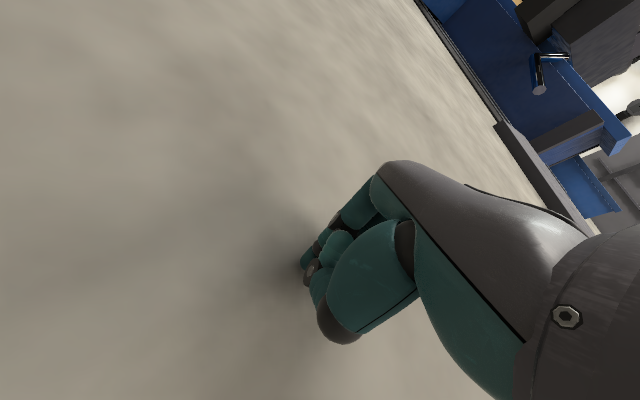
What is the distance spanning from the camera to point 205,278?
0.132m

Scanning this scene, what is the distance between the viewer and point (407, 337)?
202 millimetres

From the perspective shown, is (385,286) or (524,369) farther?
(385,286)

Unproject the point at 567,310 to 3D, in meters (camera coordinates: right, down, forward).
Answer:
(0.040, 0.018, 0.038)

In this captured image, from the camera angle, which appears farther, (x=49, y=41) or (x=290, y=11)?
(x=290, y=11)

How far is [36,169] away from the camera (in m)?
0.111

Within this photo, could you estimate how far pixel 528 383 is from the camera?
0.140 ft

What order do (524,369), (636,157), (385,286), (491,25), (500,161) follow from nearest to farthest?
(524,369), (385,286), (500,161), (491,25), (636,157)

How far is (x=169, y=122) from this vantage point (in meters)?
0.161

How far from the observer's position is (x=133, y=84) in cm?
15.8

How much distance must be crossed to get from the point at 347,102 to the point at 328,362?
30.6cm

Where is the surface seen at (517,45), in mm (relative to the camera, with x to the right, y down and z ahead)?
(1333, -1043, 1604)

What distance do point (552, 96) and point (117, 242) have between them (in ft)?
7.135

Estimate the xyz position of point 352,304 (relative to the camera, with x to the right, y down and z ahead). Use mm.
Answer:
(12, 38, 87)

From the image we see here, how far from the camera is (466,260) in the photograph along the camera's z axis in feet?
0.186

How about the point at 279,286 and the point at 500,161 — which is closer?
the point at 279,286

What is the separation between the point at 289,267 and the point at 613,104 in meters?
5.141

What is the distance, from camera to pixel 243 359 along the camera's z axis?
0.411 feet

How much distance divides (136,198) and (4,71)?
88 mm

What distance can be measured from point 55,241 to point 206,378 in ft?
0.300

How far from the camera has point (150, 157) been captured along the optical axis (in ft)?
0.471

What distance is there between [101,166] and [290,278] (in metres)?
0.125

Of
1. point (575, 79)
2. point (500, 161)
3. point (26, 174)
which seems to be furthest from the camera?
point (575, 79)
